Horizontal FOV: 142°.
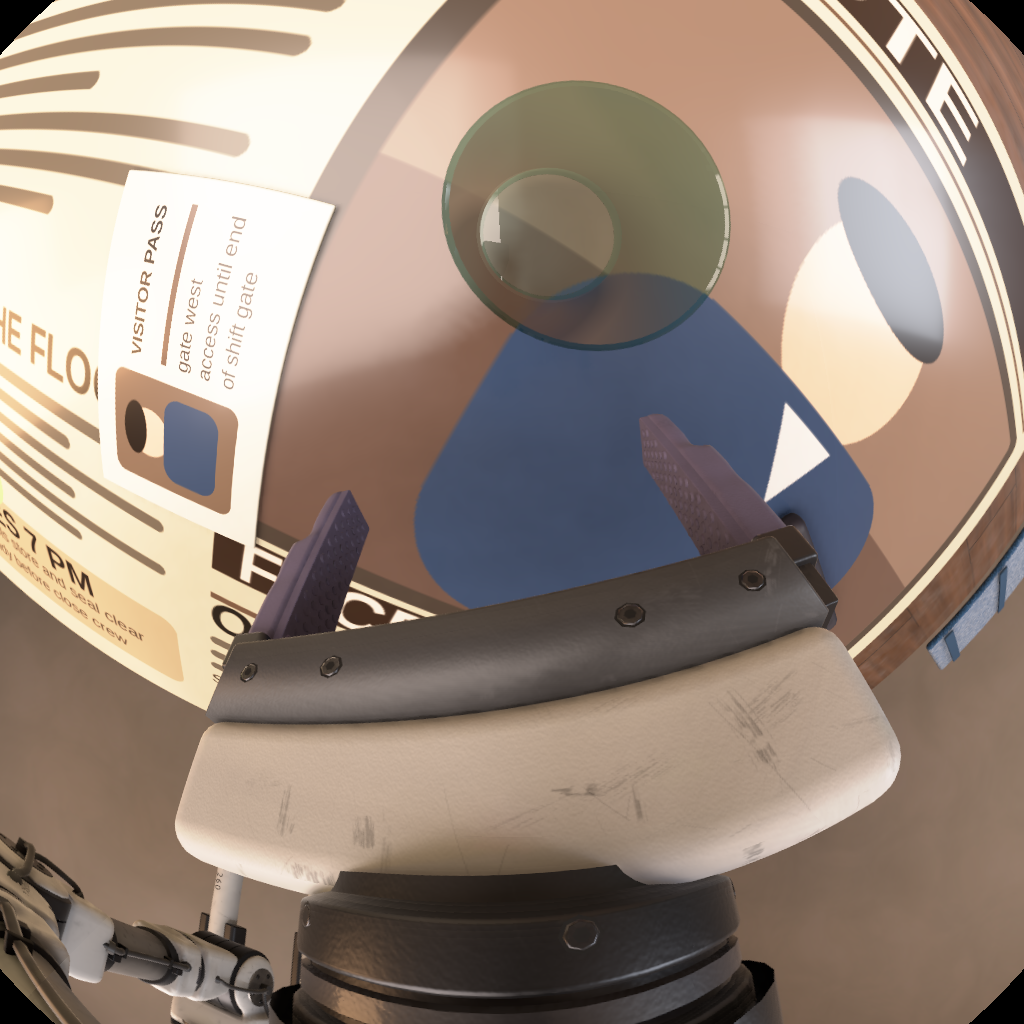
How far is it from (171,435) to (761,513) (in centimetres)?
29.8

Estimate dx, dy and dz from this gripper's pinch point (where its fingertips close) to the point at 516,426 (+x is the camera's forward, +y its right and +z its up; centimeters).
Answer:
(6.0, 0.9, 3.1)

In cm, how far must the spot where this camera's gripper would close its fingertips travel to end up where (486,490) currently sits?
8.1

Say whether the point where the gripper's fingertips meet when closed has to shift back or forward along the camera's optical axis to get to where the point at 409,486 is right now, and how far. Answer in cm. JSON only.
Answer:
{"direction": "forward", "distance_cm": 7.7}

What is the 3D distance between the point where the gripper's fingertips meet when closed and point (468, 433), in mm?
69

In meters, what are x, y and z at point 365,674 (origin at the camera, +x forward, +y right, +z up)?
(0.061, -0.024, -0.026)

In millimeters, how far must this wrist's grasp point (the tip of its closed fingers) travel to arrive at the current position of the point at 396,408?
83

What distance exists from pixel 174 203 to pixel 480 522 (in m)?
0.26

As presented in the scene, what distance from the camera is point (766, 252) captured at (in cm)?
15.7

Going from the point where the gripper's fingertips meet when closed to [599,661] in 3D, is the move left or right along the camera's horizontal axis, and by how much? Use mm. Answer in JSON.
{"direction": "right", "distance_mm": 18}

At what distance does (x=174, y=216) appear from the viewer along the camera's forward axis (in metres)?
0.12

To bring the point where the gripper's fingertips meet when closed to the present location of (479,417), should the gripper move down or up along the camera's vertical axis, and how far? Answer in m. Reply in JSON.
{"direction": "up", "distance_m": 0.035}

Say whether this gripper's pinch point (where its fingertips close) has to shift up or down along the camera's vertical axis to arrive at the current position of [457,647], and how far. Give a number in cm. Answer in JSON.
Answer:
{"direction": "down", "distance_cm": 3.5}

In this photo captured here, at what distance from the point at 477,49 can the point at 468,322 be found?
0.14 meters

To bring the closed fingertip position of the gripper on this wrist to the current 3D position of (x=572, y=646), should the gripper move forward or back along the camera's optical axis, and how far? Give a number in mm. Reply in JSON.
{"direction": "back", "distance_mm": 95}

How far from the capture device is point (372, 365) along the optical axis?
189mm

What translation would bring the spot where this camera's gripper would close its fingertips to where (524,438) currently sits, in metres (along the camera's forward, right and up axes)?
(0.064, 0.013, 0.025)

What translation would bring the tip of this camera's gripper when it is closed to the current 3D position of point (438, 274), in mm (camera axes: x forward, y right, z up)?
(15, -27, 95)

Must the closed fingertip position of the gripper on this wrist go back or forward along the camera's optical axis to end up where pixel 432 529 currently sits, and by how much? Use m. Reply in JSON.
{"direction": "forward", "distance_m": 0.094}

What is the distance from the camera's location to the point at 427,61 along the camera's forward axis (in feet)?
0.34
